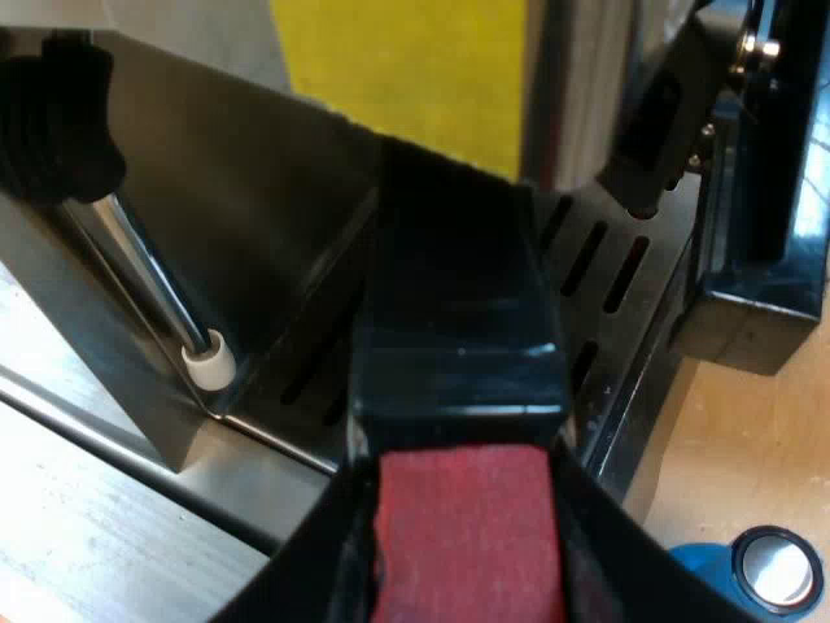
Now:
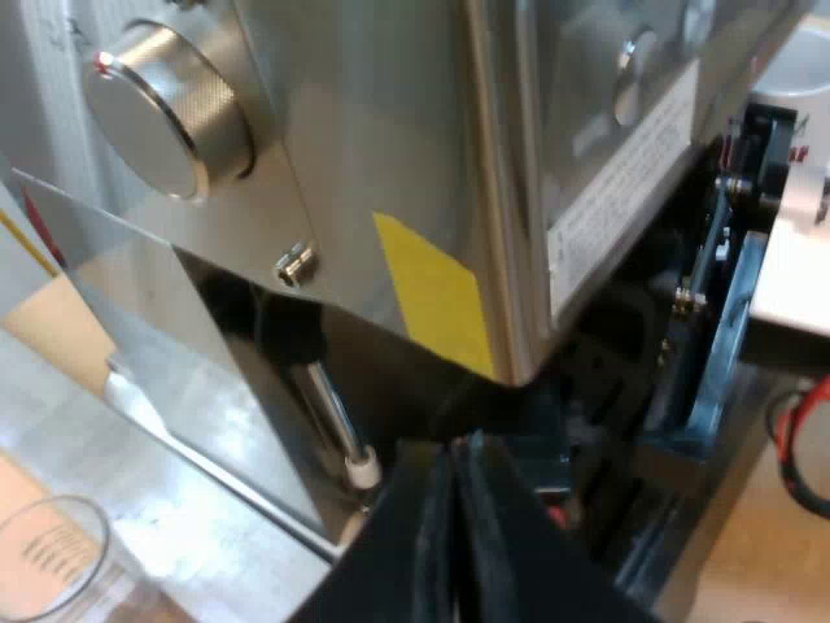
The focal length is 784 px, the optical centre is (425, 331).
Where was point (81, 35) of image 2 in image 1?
out of view
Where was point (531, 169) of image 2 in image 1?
out of view
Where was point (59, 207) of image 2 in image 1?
out of view
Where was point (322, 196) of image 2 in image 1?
out of view
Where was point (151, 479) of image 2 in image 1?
out of view
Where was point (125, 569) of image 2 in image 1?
out of view
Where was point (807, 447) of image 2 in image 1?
hidden
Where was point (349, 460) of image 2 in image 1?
[187, 352]
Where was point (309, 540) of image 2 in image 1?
[138, 466]
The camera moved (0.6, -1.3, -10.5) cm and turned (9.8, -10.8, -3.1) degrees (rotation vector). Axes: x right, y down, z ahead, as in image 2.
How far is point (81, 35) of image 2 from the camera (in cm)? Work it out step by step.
Match in image 1: out of view, so can't triangulate
Depth by eye ≈ 19.2 cm
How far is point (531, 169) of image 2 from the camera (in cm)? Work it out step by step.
Match in image 1: out of view, so can't triangulate
Depth by eye ≈ 14.3 cm
